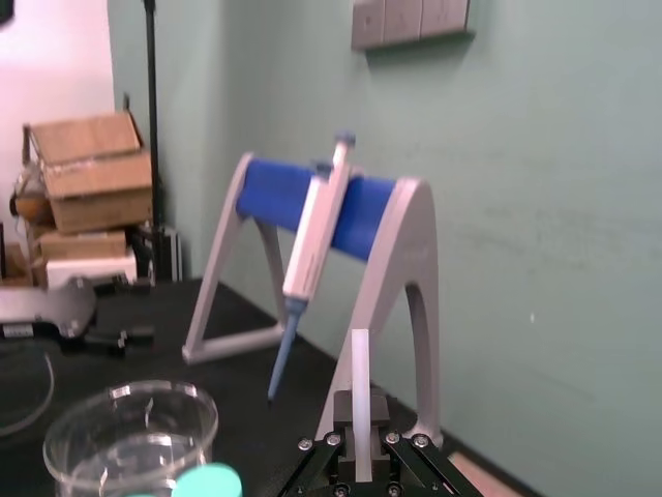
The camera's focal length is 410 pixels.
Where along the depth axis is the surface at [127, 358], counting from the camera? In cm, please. 53.2 centimetres
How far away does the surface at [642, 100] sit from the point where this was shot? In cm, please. 50.7 centimetres
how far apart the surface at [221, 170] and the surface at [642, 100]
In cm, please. 119.1 centimetres
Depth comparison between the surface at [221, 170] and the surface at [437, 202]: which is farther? The surface at [221, 170]
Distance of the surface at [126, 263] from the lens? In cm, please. 166.1 centimetres
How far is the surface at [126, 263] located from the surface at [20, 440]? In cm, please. 140.3 centimetres
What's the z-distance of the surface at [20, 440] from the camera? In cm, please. 38.1 centimetres
